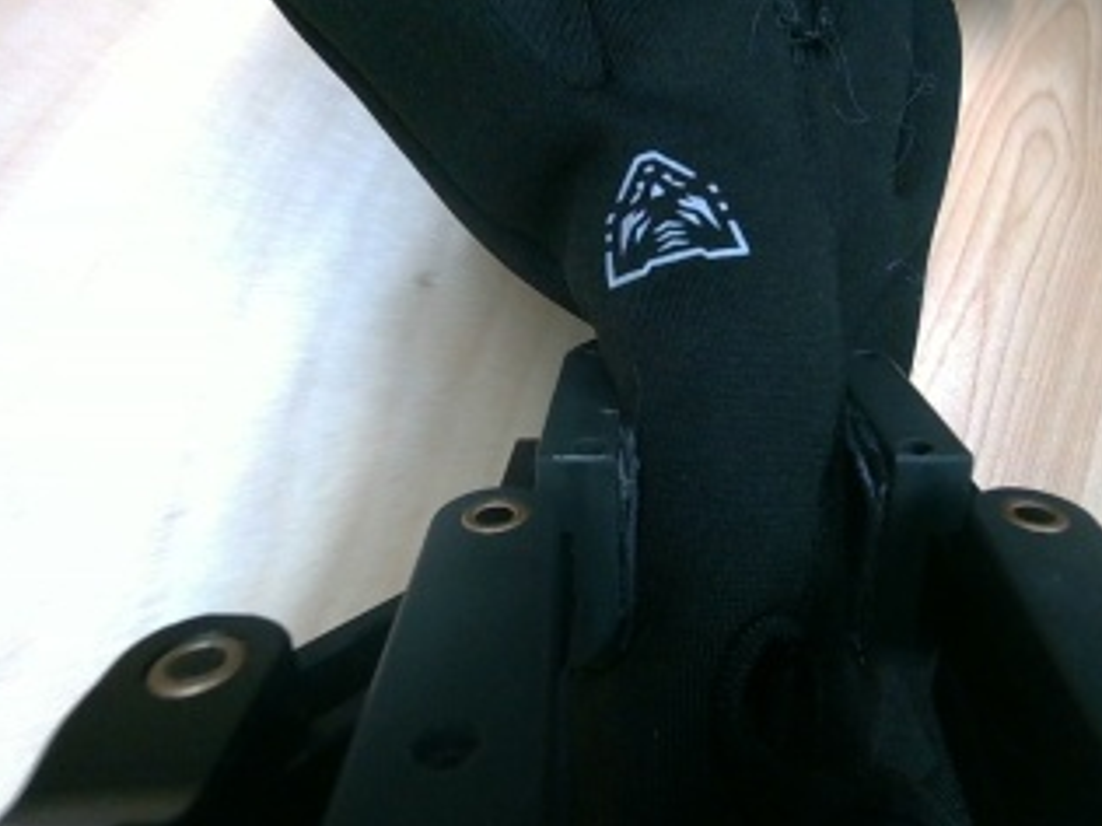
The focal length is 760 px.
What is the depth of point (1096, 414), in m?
0.18
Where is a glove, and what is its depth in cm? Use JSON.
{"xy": [715, 113], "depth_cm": 9.5}
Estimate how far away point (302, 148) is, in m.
0.16
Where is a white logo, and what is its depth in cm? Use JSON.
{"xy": [680, 222], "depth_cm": 9.1}
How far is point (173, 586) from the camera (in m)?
0.13
